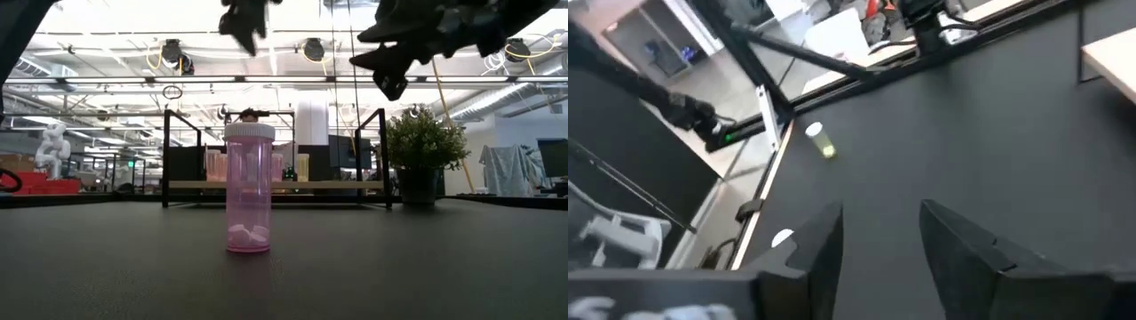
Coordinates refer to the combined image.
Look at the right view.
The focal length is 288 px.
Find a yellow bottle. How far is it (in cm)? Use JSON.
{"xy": [821, 141], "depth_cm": 48.5}
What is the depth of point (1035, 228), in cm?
26.7
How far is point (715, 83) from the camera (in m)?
4.676
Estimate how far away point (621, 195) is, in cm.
178.5
